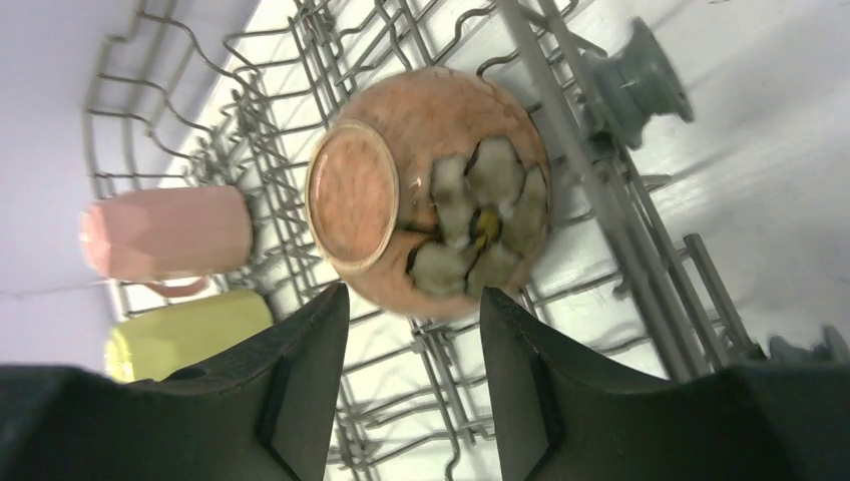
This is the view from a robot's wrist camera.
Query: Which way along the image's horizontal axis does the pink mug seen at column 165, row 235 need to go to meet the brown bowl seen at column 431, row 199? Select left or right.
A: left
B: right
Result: B: right
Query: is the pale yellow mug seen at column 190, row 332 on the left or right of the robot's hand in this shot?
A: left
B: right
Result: A: left
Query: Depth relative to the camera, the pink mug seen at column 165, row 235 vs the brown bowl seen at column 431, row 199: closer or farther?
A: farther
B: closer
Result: A: farther
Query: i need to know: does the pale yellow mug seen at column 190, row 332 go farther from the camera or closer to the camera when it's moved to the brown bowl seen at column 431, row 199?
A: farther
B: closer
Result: B: closer
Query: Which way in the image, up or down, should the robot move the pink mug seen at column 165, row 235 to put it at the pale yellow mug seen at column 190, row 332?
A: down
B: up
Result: A: down
